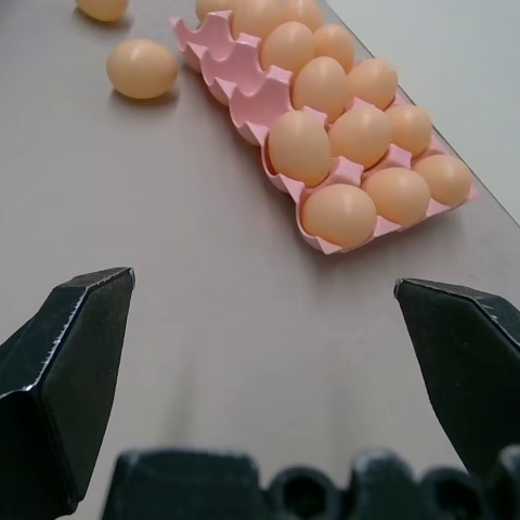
Input: Exceeds 2.5 centimetres in width: the egg at <142, 67>?
Output: yep
Input: What's the depth to the egg at <142, 67>? Don't use digits.
Output: twenty-nine centimetres
